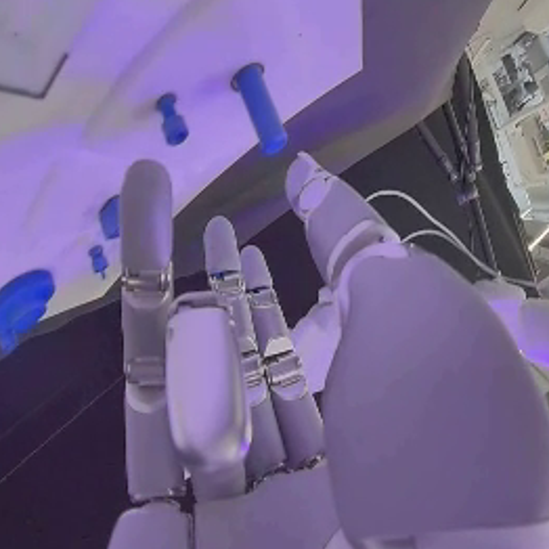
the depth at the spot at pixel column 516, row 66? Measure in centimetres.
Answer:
207.0 cm
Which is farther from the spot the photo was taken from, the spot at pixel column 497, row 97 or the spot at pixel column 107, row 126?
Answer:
the spot at pixel column 497, row 97
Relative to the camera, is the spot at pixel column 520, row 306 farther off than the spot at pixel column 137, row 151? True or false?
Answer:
true
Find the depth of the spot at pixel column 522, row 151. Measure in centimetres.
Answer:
245.3 cm
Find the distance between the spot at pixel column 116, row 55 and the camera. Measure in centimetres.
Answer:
9.8 cm
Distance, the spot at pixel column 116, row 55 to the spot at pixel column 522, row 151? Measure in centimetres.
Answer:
402.9 cm
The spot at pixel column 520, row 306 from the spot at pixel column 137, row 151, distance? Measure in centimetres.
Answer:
51.5 cm
